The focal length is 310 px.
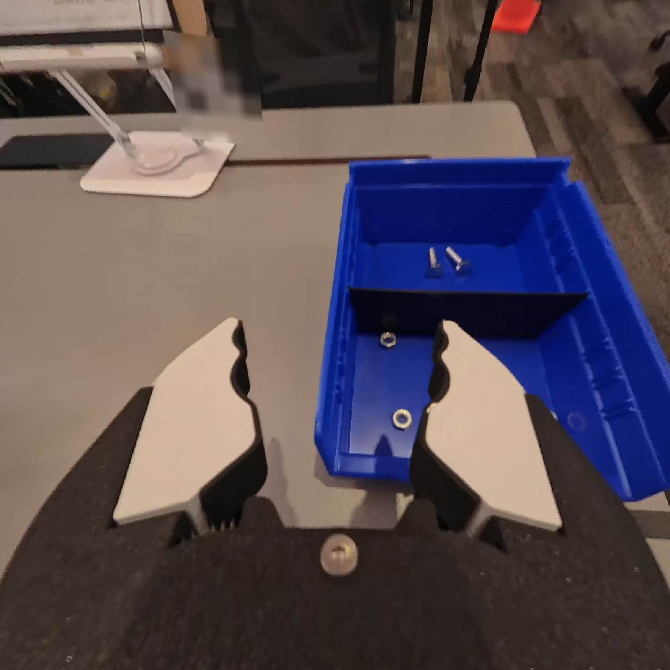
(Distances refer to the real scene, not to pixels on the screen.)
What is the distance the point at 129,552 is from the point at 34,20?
58.7cm

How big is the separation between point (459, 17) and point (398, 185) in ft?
11.506

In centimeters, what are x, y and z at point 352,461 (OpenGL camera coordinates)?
(1.4, -9.3, -22.5)

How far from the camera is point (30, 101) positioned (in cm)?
205.7

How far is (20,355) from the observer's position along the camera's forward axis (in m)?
0.359

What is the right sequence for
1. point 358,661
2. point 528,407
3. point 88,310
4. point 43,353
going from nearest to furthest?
point 358,661 < point 528,407 < point 43,353 < point 88,310

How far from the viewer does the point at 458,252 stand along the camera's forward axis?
37.6 centimetres

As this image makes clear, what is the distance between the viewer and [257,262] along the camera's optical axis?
402 millimetres

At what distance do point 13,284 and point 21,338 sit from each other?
0.100 m

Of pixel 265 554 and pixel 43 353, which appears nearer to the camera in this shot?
pixel 265 554

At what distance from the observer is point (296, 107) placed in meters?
1.139

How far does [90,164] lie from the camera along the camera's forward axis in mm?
560

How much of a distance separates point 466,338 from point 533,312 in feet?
0.684

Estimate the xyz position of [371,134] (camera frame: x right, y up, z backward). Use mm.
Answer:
(63, 341, -529)

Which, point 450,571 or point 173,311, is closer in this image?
point 450,571

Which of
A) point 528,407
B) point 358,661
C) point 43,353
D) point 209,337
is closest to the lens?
point 358,661

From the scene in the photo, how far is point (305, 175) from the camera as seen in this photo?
1.600ft

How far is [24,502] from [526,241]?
559mm

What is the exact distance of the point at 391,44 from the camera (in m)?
1.025

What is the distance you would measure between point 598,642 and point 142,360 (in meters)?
0.389

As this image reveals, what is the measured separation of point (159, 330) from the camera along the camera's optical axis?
14.20 inches

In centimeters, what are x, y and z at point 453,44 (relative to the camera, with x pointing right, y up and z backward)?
(90.9, 220.5, -236.9)
